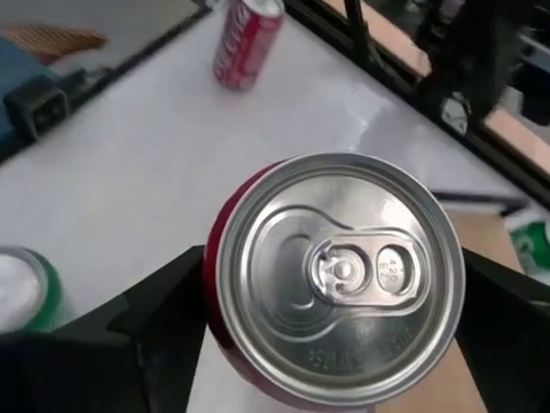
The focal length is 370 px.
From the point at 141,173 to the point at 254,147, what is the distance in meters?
0.148

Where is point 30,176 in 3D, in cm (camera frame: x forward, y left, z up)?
(37.6, 24.3, 3.0)

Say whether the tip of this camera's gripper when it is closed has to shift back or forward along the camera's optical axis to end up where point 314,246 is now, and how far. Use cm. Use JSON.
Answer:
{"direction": "back", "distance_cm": 2.3}

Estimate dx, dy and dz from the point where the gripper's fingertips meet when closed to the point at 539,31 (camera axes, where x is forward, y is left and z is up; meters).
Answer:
(0.097, -0.137, 0.119)

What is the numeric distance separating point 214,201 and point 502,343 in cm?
38.2

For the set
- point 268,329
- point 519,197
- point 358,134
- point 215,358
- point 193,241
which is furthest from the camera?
point 519,197

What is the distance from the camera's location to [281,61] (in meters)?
0.583

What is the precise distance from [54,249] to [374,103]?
1.668ft

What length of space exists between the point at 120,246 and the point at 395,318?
346 mm

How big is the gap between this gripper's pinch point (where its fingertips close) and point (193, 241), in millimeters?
315

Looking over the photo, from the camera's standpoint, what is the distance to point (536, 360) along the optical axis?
6.6cm

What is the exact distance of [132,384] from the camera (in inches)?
2.50

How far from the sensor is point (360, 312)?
84 mm

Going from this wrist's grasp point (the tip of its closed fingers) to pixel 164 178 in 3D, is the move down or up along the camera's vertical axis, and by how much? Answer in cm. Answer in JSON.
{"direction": "up", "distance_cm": 5.0}

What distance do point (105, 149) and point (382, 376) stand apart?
0.408 meters

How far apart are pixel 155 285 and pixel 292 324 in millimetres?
31

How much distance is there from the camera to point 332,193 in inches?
3.48

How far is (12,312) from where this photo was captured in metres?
0.221

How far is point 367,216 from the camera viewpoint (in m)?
0.088

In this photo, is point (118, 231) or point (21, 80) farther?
point (21, 80)

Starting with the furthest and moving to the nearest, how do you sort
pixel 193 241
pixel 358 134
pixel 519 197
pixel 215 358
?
1. pixel 519 197
2. pixel 358 134
3. pixel 193 241
4. pixel 215 358

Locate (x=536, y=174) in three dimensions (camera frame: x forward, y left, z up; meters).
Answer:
(0.684, -0.499, 0.060)

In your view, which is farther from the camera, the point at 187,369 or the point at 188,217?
the point at 188,217

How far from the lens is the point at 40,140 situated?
0.394 metres

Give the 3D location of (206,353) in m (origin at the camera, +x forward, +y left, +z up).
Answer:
(0.362, 0.066, -0.142)

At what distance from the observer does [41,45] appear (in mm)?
486

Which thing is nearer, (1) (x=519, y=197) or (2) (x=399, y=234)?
(2) (x=399, y=234)
